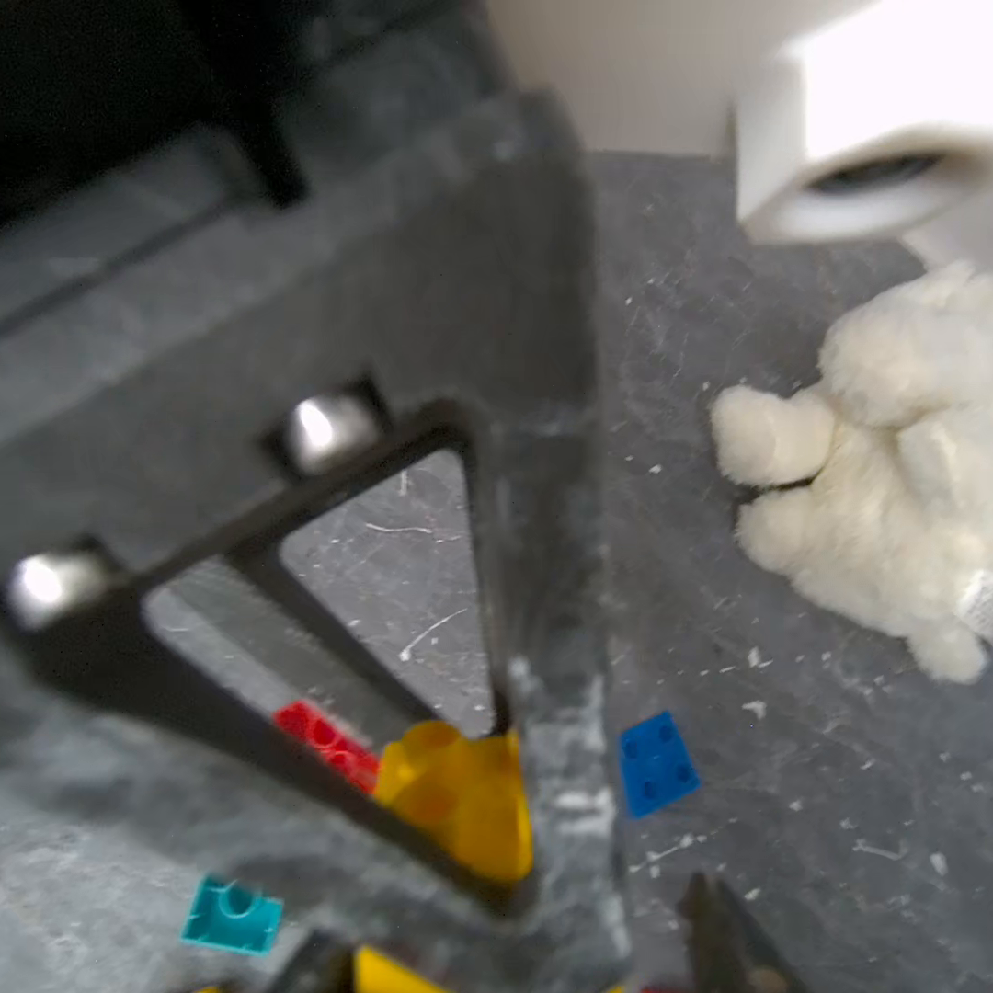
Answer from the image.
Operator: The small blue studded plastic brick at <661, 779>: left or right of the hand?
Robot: right
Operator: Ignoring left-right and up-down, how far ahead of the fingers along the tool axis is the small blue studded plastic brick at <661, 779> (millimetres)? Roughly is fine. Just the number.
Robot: 128
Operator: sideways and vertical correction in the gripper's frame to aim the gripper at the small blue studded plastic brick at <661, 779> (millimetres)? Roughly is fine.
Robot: right: 46 / down: 105
